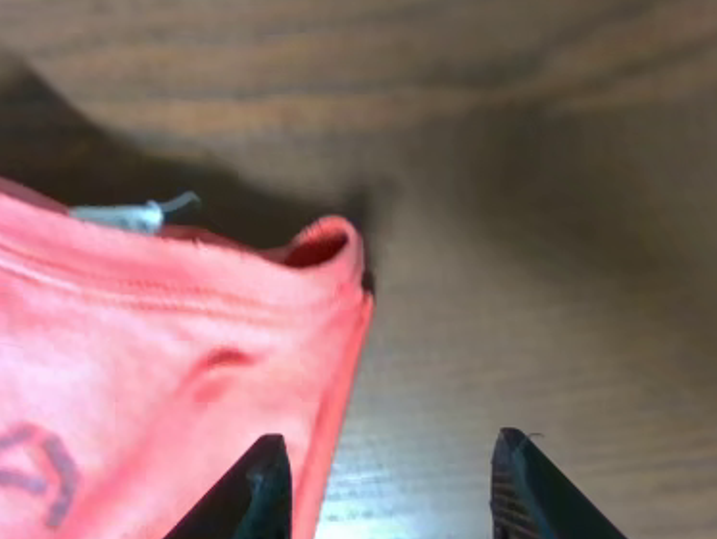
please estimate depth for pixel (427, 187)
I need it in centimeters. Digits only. 24.4
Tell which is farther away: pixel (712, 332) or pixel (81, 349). pixel (712, 332)
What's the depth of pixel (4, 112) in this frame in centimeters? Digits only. 26.1
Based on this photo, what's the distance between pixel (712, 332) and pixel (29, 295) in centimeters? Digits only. 23.7
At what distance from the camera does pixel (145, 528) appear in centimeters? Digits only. 20.6
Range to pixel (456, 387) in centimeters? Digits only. 23.6
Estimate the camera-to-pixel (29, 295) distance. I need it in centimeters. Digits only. 19.3
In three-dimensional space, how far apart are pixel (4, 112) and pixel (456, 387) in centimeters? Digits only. 21.5
